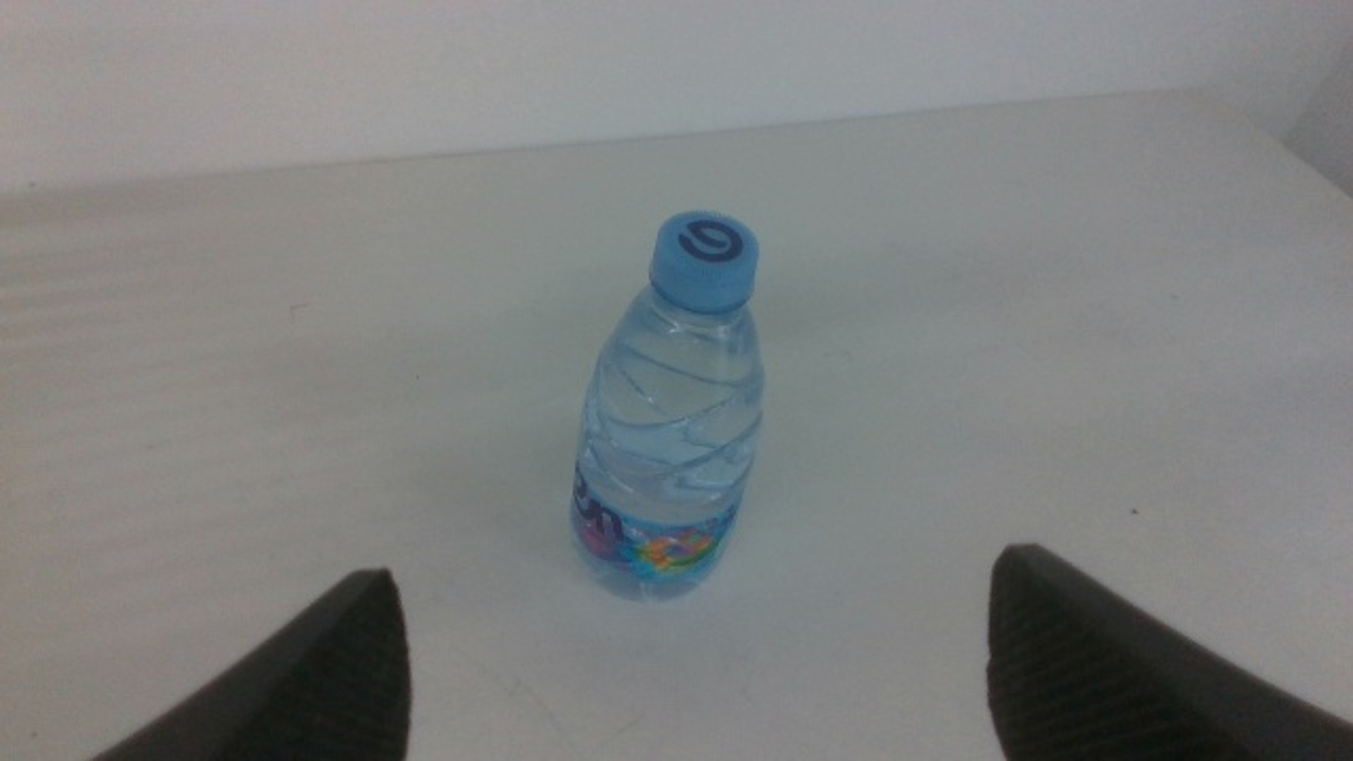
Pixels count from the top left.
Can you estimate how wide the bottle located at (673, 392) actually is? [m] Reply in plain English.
Just about 0.063 metres.
